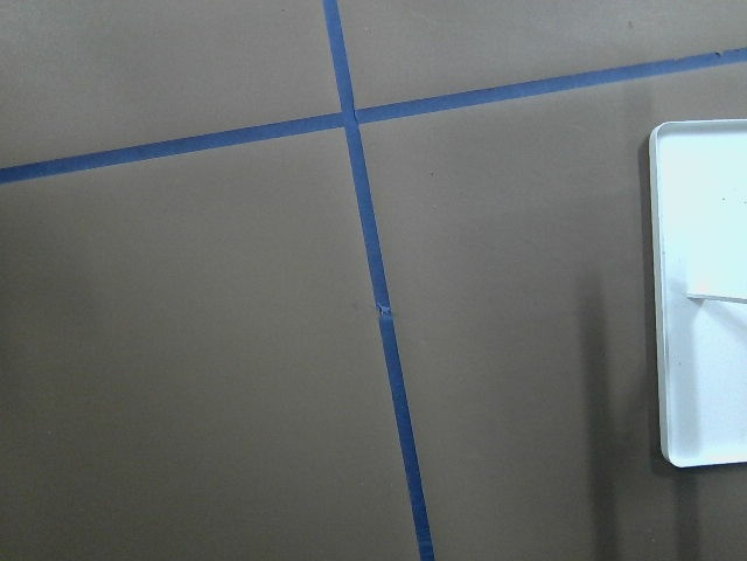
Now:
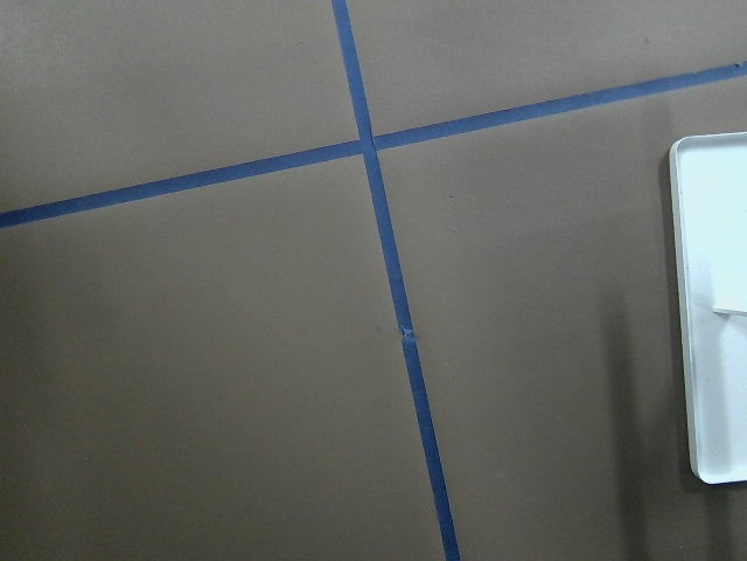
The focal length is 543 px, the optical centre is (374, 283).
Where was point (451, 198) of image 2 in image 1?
[432, 175]
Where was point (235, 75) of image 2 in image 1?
[215, 41]
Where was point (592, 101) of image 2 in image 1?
[575, 83]
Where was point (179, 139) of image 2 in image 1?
[155, 104]
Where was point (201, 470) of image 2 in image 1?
[169, 446]
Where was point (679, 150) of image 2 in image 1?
[659, 135]
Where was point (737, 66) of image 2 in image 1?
[717, 54]
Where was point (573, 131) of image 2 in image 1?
[556, 112]
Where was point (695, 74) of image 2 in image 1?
[676, 60]
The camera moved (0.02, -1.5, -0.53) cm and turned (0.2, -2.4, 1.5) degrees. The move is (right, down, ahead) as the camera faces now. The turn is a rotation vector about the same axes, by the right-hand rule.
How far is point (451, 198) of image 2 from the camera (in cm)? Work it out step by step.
Same point in image 1: (432, 175)
Lens distortion: small
With the camera's turn undone = (432, 175) rotated by (-0.2, 2.4, -1.5) degrees = (452, 175)
Shift in y = 175 - 198 = -23 px
Pixels from centre = 175 - 283 = -108 px
Depth = (focal length * move down - pixels from centre * move ahead) / shift = (543 * (-1.5) - (-108) * (-0.53)) / (-23) = (-814.5 - 57.24) / (-23) = -871.74 / (-23) = 37.9 cm
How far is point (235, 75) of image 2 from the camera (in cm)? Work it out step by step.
Same point in image 1: (215, 41)
Lens distortion: small
With the camera's turn undone = (215, 41) rotated by (-0.2, 2.4, -1.5) degrees = (233, 50)
Shift in y = 50 - 75 = -25 px
Pixels from centre = 50 - 283 = -233 px
Depth = (focal length * move down - pixels from centre * move ahead) / shift = (543 * (-1.5) - (-233) * (-0.53)) / (-25) = (-814.5 - 123.49) / (-25) = -937.99 / (-25) = 37.5 cm
